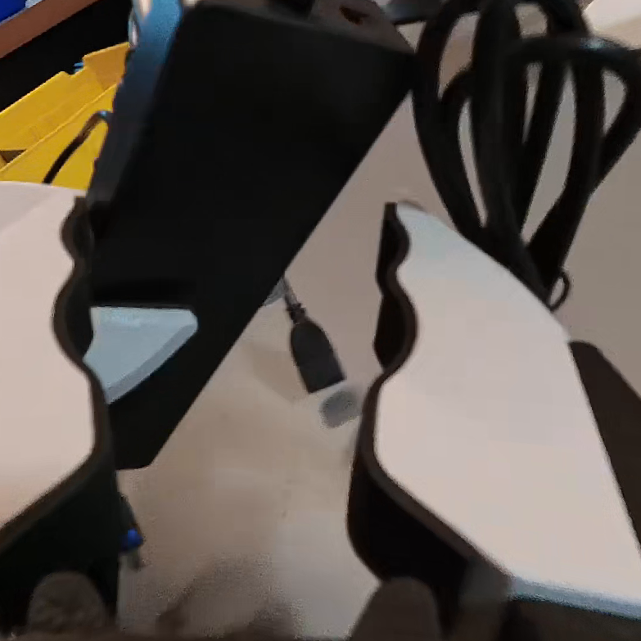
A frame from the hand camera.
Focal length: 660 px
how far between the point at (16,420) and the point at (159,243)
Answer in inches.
They're about 2.5 in apart.

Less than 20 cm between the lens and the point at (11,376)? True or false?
True

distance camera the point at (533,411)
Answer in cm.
Roughly 8.7 cm.

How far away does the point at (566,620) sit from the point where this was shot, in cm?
Maybe 6.7 cm.

